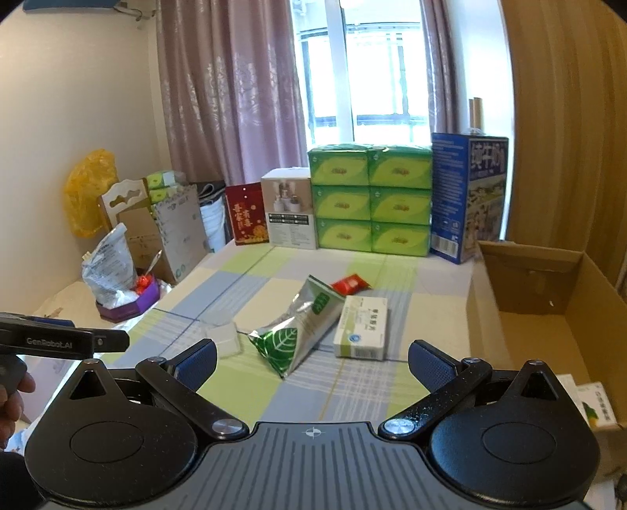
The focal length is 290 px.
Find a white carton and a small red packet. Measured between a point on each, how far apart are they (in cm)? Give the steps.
White carton: at (360, 335), depth ≈ 41.2 cm
Small red packet: at (349, 285), depth ≈ 54.4 cm
Offset across the image ≈ 6.6 cm
Depth offset = 54.4 - 41.2 = 13.2 cm
Total distance = √(offset across the image² + depth offset²) = √(6.6² + 13.2²) = 14.8 cm
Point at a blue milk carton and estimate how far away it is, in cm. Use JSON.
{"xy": [469, 163], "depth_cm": 49.2}
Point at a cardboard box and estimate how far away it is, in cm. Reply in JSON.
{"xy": [175, 231], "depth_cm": 128.4}
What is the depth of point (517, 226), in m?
0.646
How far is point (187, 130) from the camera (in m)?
1.719
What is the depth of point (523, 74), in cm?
45.1
